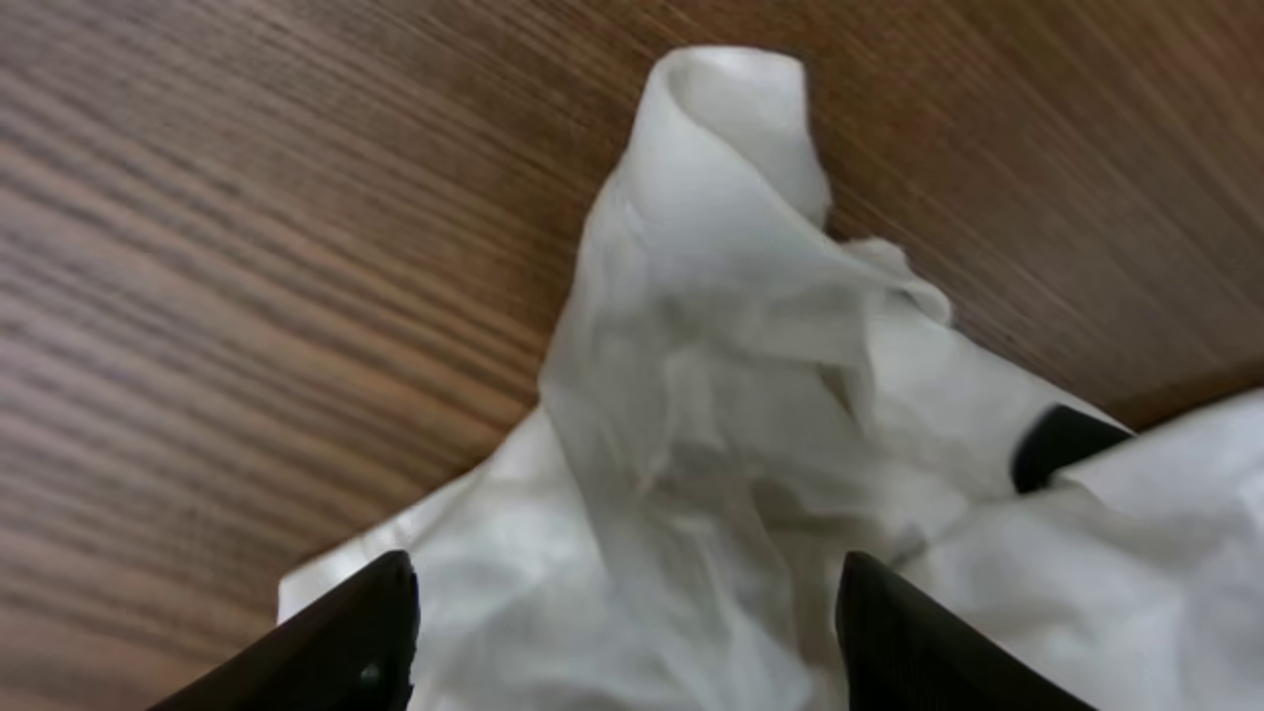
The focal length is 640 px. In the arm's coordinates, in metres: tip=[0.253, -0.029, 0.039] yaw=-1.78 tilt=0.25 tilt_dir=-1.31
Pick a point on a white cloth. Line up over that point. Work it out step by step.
White cloth: at (775, 425)
Spot straight below the gripper: (587, 458)
Offset right in the picture ≈ 0.041 m
Offset up in the picture ≈ 0.003 m
Picture right, in the arm's axes = (cos(yaw), sin(yaw)) = (cos(-1.78), sin(-1.78)) = (-0.208, -0.978)
Picture up, in the arm's axes = (-sin(yaw), cos(yaw)) = (0.978, -0.208)
Move = offset right * picture right + offset up * picture up = 0.041 * (-0.208, -0.978) + 0.003 * (0.978, -0.208) = (-0.006, -0.041) m
Goal = tip + move = (0.253, -0.029) + (-0.006, -0.041) = (0.247, -0.070) m
Distance to move = sqrt((-0.006)^2 + (-0.041)^2) = 0.041 m
Lined up to begin with (within 0.02 m)? 0.041 >= 0.02, so no
